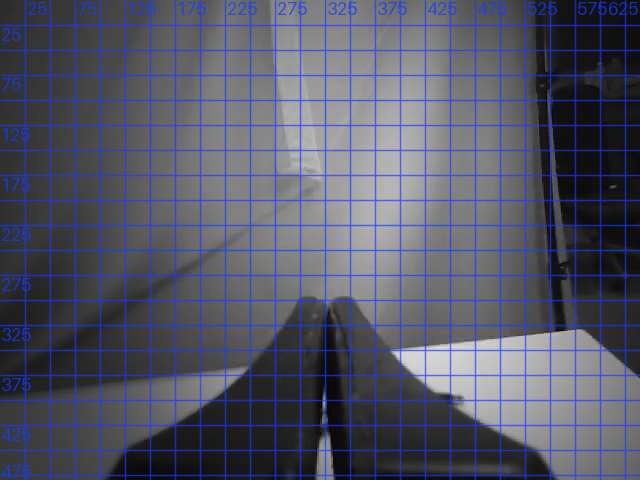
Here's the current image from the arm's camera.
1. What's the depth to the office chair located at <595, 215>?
280.8 cm
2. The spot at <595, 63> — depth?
308.0 cm
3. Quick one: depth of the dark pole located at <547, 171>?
109.1 cm
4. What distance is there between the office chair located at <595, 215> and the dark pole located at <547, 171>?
201.9 cm
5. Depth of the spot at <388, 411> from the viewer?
6.7 cm
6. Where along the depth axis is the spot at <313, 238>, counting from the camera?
112.2 cm
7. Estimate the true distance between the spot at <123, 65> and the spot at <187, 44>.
13.9 cm
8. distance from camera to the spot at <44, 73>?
102.1 cm
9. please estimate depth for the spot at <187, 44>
102.5 cm
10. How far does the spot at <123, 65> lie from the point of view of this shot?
102.6 cm
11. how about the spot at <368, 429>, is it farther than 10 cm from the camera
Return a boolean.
false
